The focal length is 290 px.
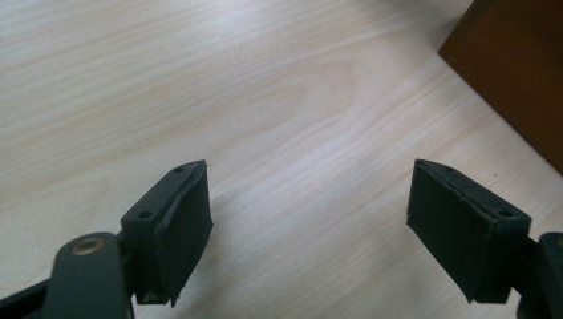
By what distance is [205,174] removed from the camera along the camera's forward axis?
87 mm

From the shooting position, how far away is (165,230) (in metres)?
0.063

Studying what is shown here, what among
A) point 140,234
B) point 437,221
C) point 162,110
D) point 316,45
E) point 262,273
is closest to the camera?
point 140,234

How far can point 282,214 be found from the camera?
119 millimetres

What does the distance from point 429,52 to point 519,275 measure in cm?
13.6

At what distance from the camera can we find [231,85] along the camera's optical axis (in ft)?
0.475

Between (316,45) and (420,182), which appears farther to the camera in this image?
(316,45)

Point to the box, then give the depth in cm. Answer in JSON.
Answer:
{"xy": [518, 68], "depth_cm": 12.9}

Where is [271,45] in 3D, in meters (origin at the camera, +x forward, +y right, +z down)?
(0.157, -0.006, -0.062)

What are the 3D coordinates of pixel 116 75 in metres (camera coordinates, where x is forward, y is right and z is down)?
(0.143, -0.083, -0.042)

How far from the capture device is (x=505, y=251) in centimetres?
6.3

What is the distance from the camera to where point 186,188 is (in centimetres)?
7.6

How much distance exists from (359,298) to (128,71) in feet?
0.487

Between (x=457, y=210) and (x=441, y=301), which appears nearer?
(x=457, y=210)

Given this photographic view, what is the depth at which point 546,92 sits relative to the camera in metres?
0.125

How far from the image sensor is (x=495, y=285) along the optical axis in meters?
0.065

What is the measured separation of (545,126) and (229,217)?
148 mm

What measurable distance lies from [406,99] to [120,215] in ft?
0.473
